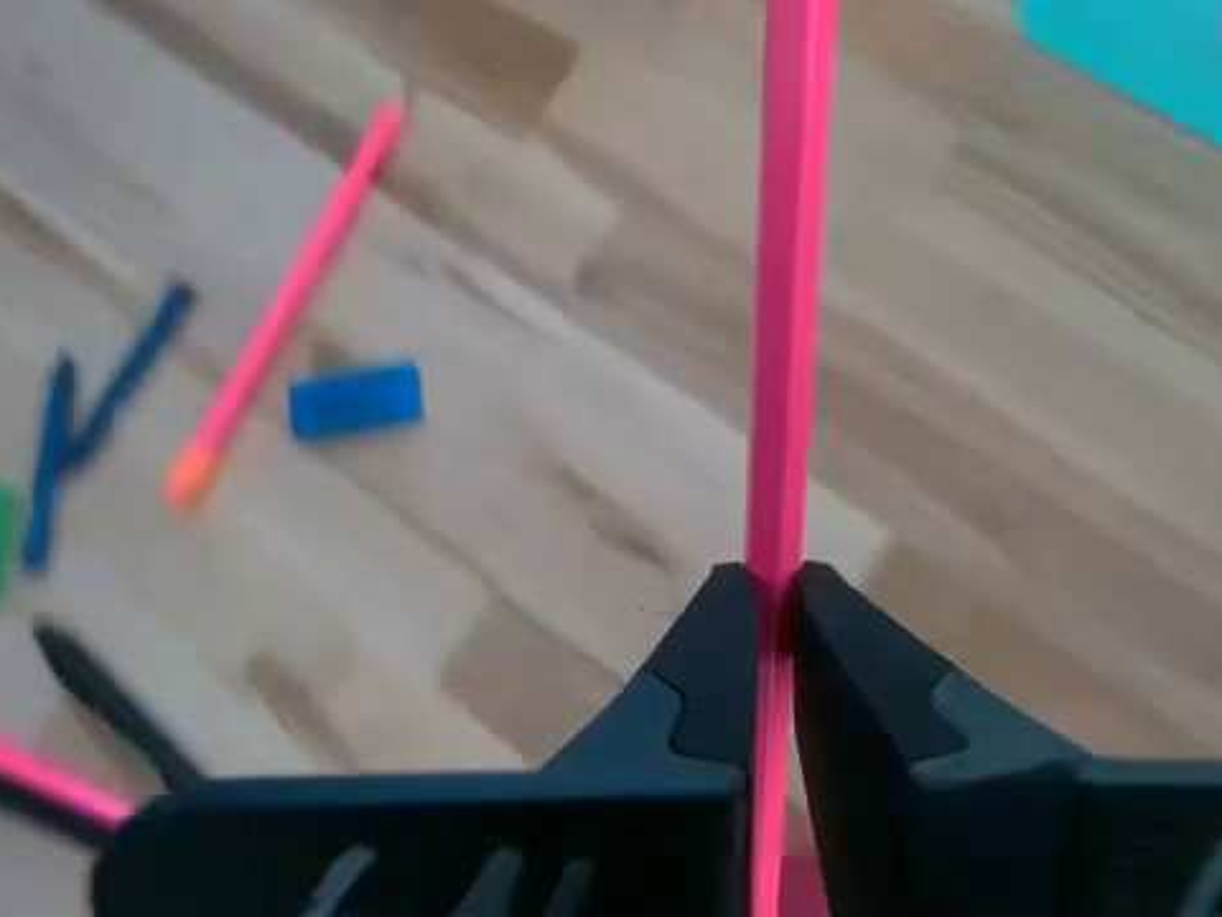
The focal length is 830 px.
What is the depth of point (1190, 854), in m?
0.036
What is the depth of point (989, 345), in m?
0.270
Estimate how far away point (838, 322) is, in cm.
27.9
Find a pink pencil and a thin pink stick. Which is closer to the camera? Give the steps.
Pink pencil: pixel (189, 480), depth ≈ 31.1 cm
Thin pink stick: pixel (790, 156), depth ≈ 9.4 cm
Depths: 9.4 < 31.1
Answer: thin pink stick
